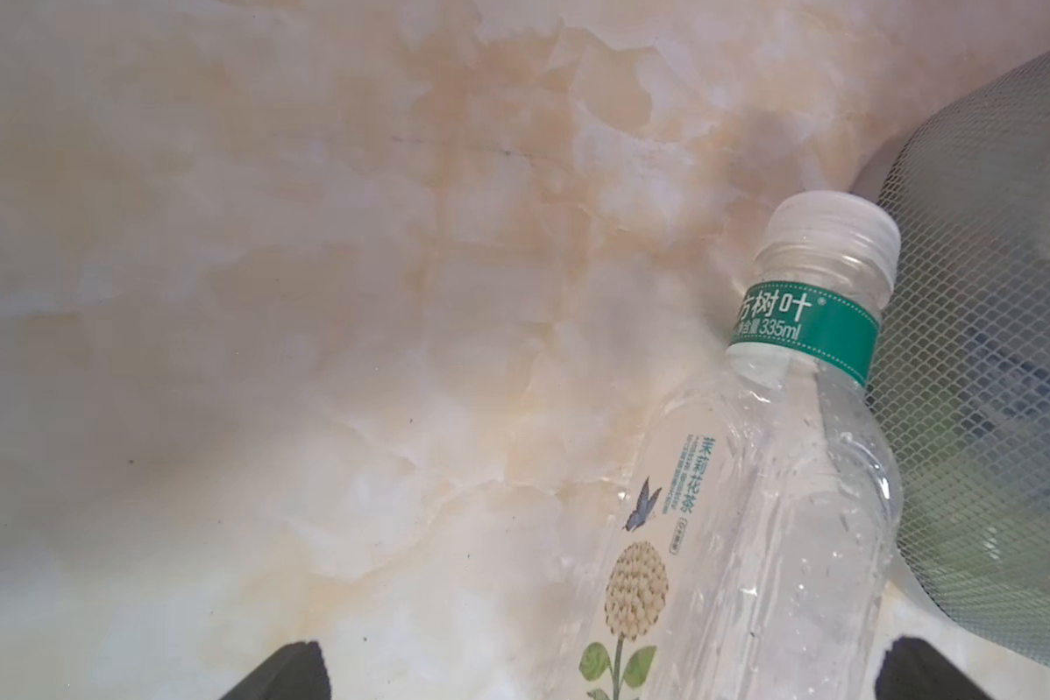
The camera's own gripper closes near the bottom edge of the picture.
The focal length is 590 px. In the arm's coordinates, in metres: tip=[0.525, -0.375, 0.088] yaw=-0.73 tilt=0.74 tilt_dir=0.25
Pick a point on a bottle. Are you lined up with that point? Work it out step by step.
Bottle: pixel (708, 681)
Spot straight below the gripper: (474, 582)
Gap right in the picture ≈ 0.042 m
Gap up in the picture ≈ -0.016 m
Picture right, in the arm's axes = (cos(yaw), sin(yaw)) = (cos(-0.73), sin(-0.73)) = (0.745, -0.667)
Picture up, in the arm's axes = (-sin(yaw), cos(yaw)) = (0.667, 0.745)
Move = gap right × picture right + gap up × picture up = 0.042 × (0.745, -0.667) + (-0.016) × (0.667, 0.745) = (0.021, -0.040) m
Goal = tip + move = (0.525, -0.375) + (0.021, -0.040) = (0.546, -0.415) m
Distance to move = √(0.021² + (-0.040)²) = 0.045 m
Lined up (within 0.02 m)? 0.045 ≥ 0.02, so no
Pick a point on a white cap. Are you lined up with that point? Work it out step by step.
White cap: pixel (831, 221)
Spot straight below the gripper: (474, 582)
Gap right in the picture ≈ 0.085 m
Gap up in the picture ≈ 0.091 m
Picture right, in the arm's axes = (cos(yaw), sin(yaw)) = (cos(-0.73), sin(-0.73)) = (0.745, -0.667)
Picture up, in the arm's axes = (-sin(yaw), cos(yaw)) = (0.667, 0.745)
Move = gap right × picture right + gap up × picture up = 0.085 × (0.745, -0.667) + 0.091 × (0.667, 0.745) = (0.124, 0.011) m
Goal = tip + move = (0.525, -0.375) + (0.124, 0.011) = (0.649, -0.364) m
Distance to move = √(0.124² + 0.011²) = 0.124 m
Lined up (within 0.02 m)? 0.124 ≥ 0.02, so no
